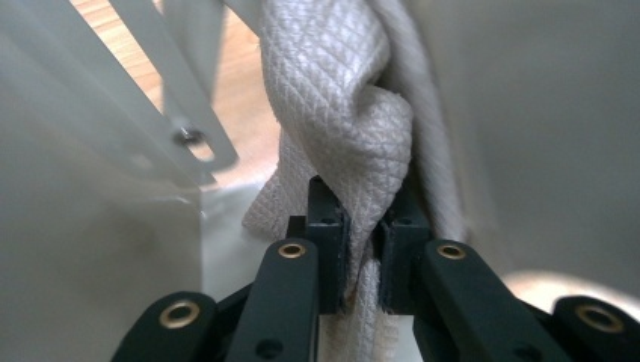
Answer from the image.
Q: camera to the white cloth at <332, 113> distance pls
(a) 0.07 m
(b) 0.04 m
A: (a)
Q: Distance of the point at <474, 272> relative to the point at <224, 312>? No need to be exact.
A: 0.05 m
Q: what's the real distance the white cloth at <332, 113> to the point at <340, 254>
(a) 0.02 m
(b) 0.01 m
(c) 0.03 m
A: (c)
